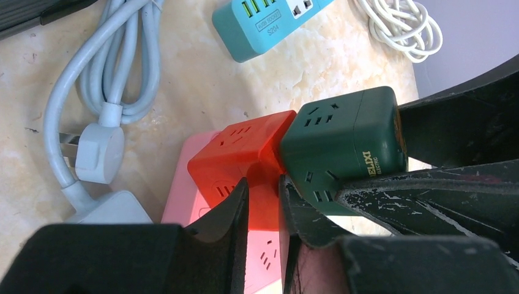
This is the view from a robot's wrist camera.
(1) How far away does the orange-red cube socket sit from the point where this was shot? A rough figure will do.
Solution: 15 centimeters
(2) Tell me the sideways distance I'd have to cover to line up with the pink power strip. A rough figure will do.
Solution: 5 centimeters left
